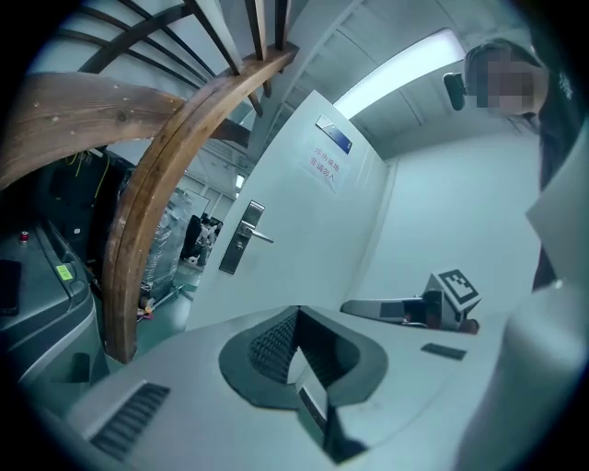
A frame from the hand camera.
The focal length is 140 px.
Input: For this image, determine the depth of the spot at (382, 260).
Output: As far as I can tell, the spot at (382, 260) is 822 mm from the camera.
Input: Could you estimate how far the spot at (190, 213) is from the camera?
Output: The camera sees the spot at (190, 213) at a depth of 1138 mm.
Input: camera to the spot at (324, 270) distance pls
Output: The depth of the spot at (324, 270) is 808 mm.
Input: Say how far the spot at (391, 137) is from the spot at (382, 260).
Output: Between the spot at (391, 137) and the spot at (382, 260), the distance is 1350 mm.
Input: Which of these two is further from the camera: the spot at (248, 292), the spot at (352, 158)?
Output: Between the spot at (248, 292) and the spot at (352, 158), the one lying at greater depth is the spot at (352, 158).
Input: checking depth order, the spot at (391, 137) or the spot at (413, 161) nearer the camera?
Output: Out of the spot at (391, 137) and the spot at (413, 161), closest to the camera is the spot at (413, 161).
